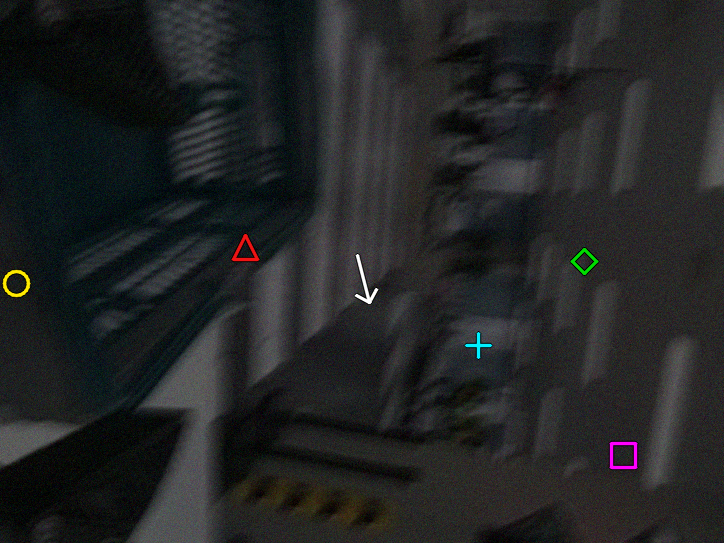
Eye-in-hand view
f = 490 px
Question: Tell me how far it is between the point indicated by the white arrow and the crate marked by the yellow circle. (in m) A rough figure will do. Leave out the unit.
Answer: 5.1

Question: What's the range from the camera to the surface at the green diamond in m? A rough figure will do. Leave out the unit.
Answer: 7.3

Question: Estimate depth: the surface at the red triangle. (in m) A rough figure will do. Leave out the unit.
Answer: 0.4

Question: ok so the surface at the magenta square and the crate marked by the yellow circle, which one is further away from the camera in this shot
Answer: surface at the magenta square

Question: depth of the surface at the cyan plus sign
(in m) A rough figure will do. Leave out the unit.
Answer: 14.5

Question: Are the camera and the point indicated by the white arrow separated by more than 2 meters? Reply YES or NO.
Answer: YES

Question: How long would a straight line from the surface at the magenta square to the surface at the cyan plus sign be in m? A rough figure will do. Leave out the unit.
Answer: 9.8

